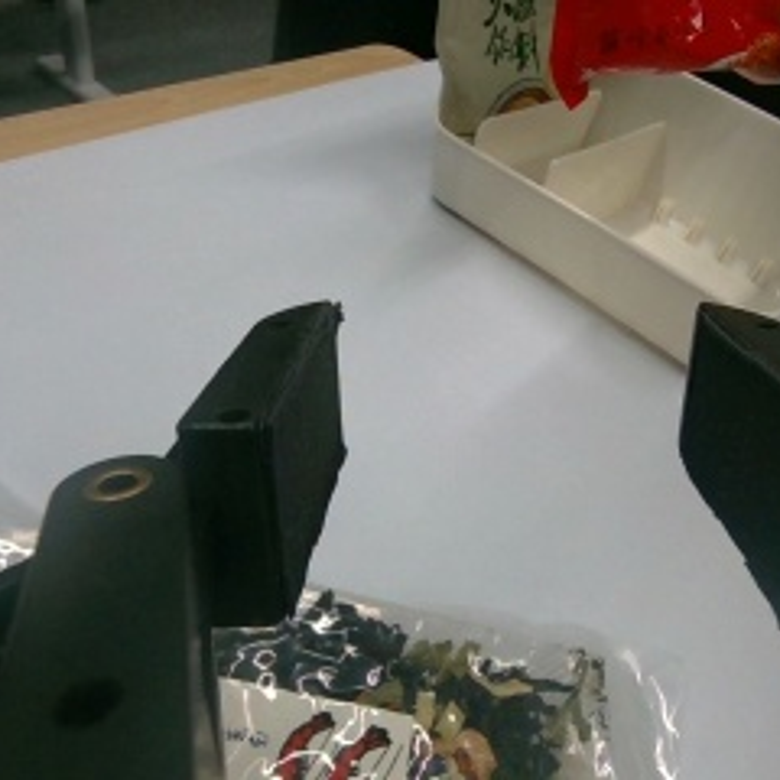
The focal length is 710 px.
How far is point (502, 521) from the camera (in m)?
0.277
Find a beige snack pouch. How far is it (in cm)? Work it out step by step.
Position in the image: (492, 40)
Edge pixels: (443, 68), (547, 68)
Apparent size = 547 − 443 = 104 px
True size ≈ 5.7 cm
Distance from the camera = focal length × true size / apparent size = 710 × 5.7 / 104 = 38.9 cm
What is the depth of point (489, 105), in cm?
40.4
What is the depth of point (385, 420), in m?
0.299
